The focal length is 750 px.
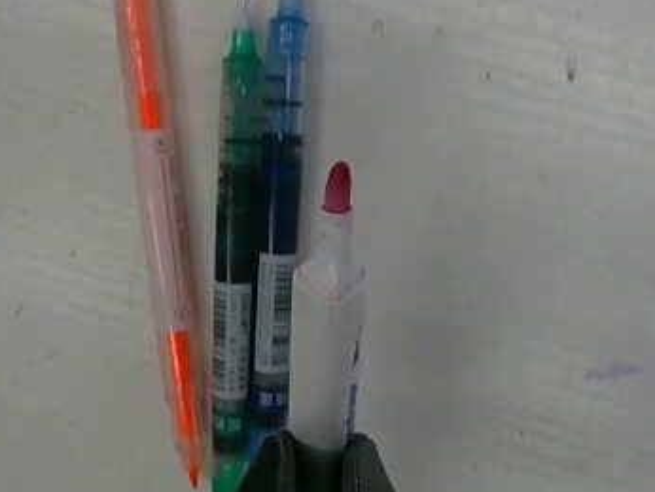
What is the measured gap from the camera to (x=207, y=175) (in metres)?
0.181

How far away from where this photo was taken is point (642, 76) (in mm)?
167

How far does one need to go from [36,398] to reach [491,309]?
122mm

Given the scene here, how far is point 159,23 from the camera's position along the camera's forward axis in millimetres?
172

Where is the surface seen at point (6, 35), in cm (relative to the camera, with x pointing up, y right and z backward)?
(4.9, -7.5, -17.8)

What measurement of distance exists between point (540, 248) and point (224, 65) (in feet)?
0.276

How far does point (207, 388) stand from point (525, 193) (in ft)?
0.302

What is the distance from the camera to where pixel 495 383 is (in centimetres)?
18.4

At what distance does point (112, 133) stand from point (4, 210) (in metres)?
0.035

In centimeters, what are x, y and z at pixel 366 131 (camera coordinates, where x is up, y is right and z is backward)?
(2.6, 0.9, -17.5)

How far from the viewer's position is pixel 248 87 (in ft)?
0.555

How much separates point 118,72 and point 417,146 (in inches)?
2.83

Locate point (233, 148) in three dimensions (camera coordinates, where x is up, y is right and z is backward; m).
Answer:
(0.022, -0.021, -0.171)

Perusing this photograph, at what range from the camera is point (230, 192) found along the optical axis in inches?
6.82

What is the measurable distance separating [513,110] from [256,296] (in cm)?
7.3

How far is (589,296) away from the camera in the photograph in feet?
0.583

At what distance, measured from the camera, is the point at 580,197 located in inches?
6.82

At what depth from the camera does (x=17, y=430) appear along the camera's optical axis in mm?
200
